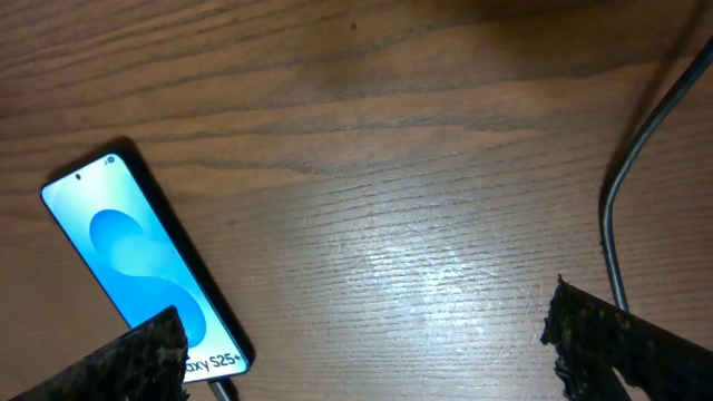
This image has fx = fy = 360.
* **the phone located at (105,201) horizontal side vs hand:** Left.
* **forward reach from the fingertips to the phone located at (105,201):** 11.4 centimetres.
